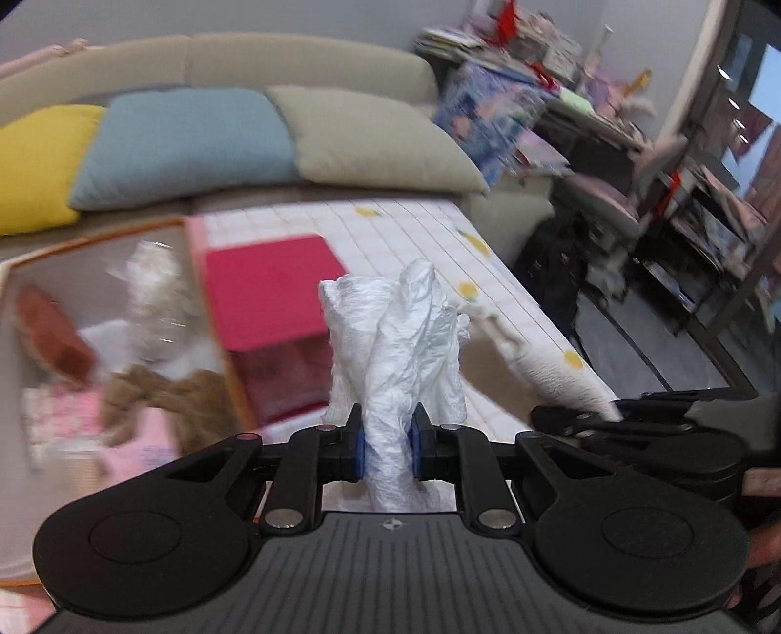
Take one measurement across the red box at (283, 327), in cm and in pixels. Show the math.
Real size ≈ 15.5 cm
Endpoints: (270, 242), (296, 410)
Size in the image = √((296 - 270)² + (410 - 242)²) = 170 px
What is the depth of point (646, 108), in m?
1.454
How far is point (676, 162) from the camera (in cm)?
106.6
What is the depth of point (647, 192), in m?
1.225
